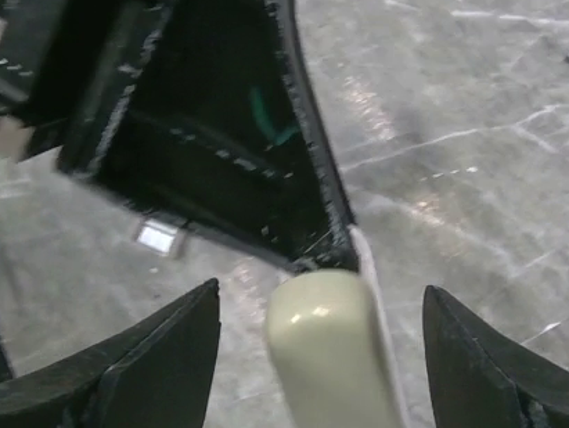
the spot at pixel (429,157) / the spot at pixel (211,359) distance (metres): 0.23
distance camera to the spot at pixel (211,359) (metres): 0.14
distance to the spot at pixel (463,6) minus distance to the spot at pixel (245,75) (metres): 0.20
